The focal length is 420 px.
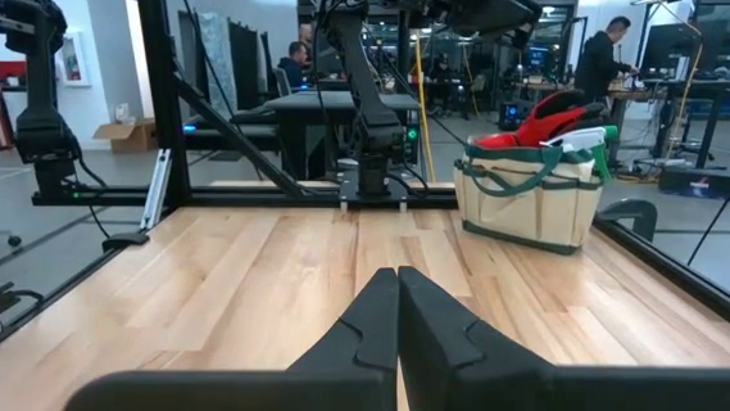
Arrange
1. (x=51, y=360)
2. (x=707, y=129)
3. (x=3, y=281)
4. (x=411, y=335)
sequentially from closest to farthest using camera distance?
(x=411, y=335)
(x=51, y=360)
(x=3, y=281)
(x=707, y=129)

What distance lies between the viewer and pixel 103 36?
199.61 inches

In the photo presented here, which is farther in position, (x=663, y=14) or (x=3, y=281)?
(x=663, y=14)

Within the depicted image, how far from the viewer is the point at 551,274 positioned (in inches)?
20.69

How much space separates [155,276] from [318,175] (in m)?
0.857

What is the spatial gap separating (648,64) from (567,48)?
3.450 feet

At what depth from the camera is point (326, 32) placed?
779mm

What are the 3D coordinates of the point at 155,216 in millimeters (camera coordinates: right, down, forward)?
(-348, 18, 681)

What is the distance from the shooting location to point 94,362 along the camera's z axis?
356 millimetres

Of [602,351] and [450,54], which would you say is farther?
[450,54]

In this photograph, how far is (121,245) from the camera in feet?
1.953

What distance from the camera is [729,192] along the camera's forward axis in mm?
3683

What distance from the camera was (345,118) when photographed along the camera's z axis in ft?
3.834

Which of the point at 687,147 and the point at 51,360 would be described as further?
the point at 687,147

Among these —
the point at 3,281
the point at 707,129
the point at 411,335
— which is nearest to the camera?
the point at 411,335

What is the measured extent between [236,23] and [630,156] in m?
4.993

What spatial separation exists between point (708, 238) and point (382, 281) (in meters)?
3.662

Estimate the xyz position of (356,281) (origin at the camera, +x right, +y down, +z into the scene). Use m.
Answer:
(-0.011, 0.093, 0.503)

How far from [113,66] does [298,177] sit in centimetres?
524.0

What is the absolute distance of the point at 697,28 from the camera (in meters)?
4.020

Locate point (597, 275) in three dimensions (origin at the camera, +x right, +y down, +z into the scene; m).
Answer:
(0.292, 0.088, 0.523)

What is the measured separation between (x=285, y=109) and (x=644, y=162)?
14.458ft

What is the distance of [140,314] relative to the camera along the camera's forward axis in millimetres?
431
